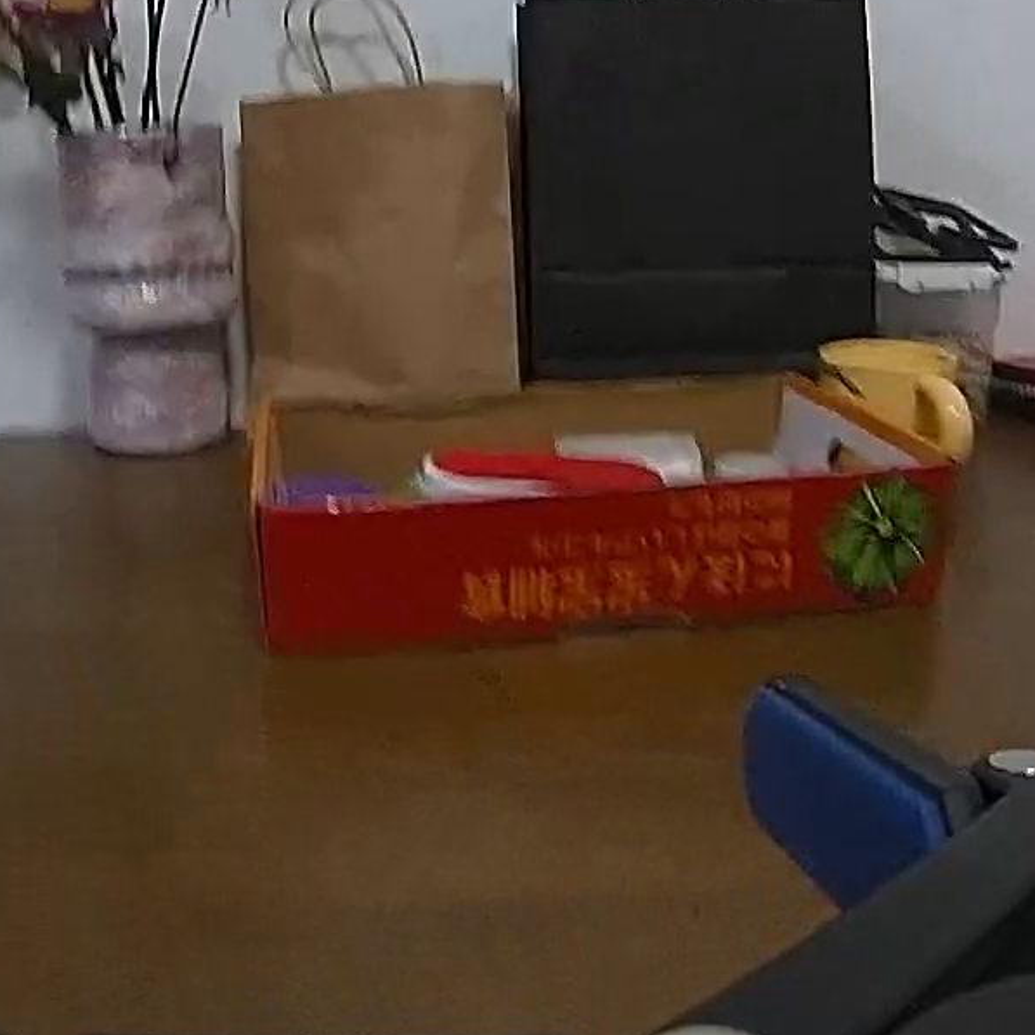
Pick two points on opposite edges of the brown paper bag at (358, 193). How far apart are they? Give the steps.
Actual size ≈ 20.7 cm
Edges: (241, 198), (511, 187)
Size in the image = √((511 − 241)² + (198 − 187)²) = 270 px
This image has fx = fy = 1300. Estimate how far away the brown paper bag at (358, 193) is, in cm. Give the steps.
Depth = focal length × actual size / size in the image = 1300 × 20.7 / 270 = 99.7 cm
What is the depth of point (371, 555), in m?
0.55
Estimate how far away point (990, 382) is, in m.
0.95
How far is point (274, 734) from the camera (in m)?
0.48
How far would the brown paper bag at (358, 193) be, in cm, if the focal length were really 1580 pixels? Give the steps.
Depth = focal length × actual size / size in the image = 1580 × 20.7 / 270 = 121.1 cm
